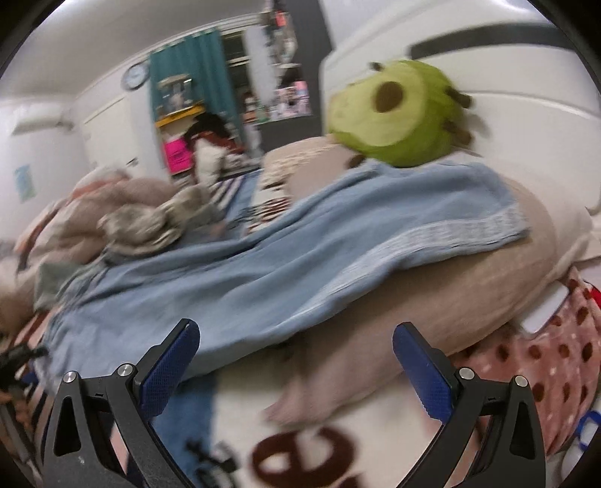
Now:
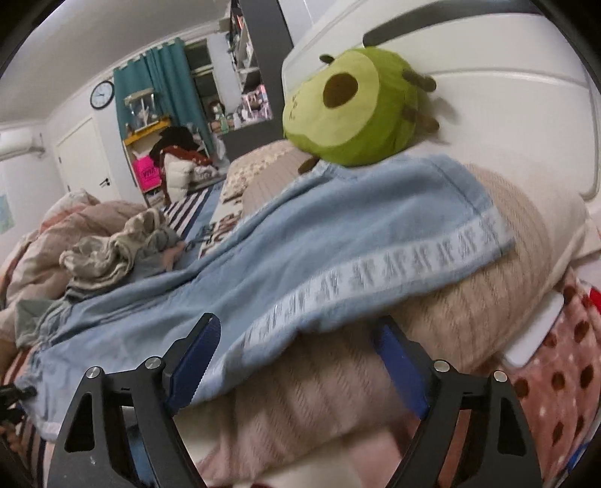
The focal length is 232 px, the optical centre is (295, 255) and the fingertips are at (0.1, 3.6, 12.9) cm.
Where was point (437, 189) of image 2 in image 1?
[475, 187]
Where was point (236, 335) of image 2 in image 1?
[318, 285]
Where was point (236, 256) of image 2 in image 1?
[304, 228]
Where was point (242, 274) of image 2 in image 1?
[313, 241]
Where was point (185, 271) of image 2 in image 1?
[243, 241]
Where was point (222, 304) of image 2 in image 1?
[297, 264]
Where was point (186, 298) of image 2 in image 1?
[250, 261]
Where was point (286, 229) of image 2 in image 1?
[356, 207]
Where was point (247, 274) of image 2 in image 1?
[319, 241]
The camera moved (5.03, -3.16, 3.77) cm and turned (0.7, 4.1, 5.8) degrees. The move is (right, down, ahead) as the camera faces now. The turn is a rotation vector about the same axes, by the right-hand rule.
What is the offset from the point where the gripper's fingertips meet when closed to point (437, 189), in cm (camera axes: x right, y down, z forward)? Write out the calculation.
Match in image 1: (475, 187)
Lens distortion: too large to triangulate
Depth ≈ 13.5 cm
Right of the camera ≈ 10.0 cm
Down from the camera ≈ -4.7 cm
From the fingertips = (right, down, depth) - fingertips = (10.0, -4.7, 13.5) - (0.1, 3.6, 12.9) = (9.9, -8.3, 0.6) cm
Between the fingers? no
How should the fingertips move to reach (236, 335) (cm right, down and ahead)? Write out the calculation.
Match in image 1: (318, 285)
Lens distortion: too large to triangulate
Depth ≈ 15.7 cm
Right of the camera ≈ -4.3 cm
Down from the camera ≈ 5.8 cm
From the fingertips = (right, down, depth) - fingertips = (-4.3, 5.8, 15.7) - (0.1, 3.6, 12.9) = (-4.4, 2.2, 2.8) cm
Between the fingers? no
